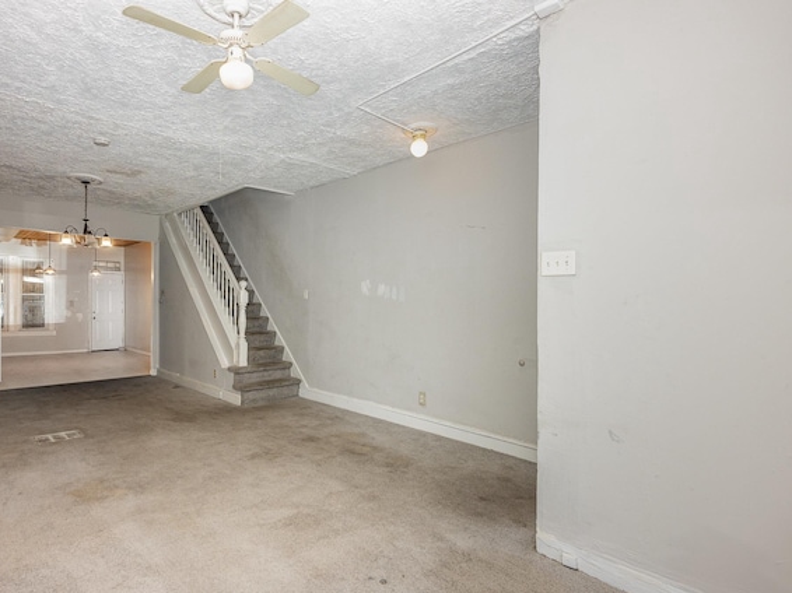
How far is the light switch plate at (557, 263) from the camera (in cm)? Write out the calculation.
Edge pixels: (540, 263), (575, 263)
True size ≈ 17.4 cm
Size in the image = 575 - 540 = 35 px
Focal length ≈ 430 px
Depth = focal length · true size / size in the image = 430 · 17.4 / 35 = 213.8 cm
